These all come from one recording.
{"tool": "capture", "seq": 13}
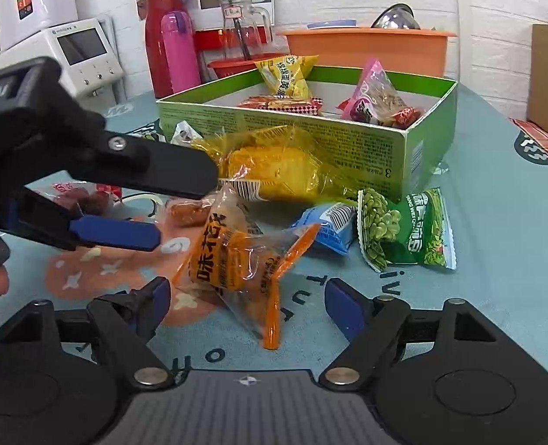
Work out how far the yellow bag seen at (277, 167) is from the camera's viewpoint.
7.8 in
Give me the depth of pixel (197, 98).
14.2 in
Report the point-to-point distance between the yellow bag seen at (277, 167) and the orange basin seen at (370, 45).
14.6 in
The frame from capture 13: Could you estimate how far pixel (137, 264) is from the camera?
8.0 in
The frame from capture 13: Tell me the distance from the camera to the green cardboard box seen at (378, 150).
7.4 in
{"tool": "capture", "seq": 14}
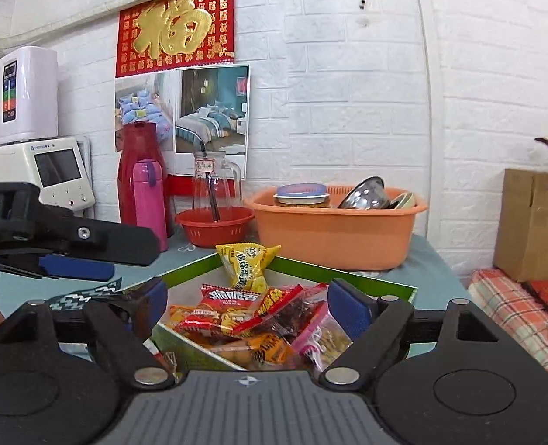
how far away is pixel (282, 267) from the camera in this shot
17.1 in
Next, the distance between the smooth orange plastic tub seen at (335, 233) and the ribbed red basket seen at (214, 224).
9.8 in
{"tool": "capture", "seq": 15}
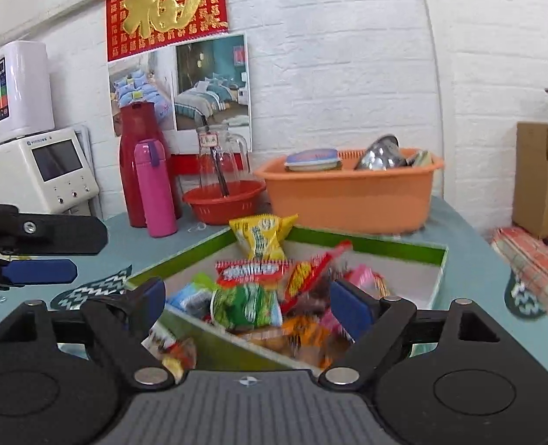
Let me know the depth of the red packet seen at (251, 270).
13.7 in
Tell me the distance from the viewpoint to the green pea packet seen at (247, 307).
10.1 in
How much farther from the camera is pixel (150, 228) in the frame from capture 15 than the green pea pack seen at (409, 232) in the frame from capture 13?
17.7 in
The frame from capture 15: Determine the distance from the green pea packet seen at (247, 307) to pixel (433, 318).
7.4 in
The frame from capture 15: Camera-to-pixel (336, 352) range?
8.2 in
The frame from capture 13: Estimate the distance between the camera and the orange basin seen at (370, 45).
17.2 in
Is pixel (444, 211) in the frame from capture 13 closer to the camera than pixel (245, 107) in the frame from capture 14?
yes
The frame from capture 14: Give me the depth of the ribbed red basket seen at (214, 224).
25.1 in
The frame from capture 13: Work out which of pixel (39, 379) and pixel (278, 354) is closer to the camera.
pixel (39, 379)
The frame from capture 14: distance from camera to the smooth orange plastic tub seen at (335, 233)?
20.2 in
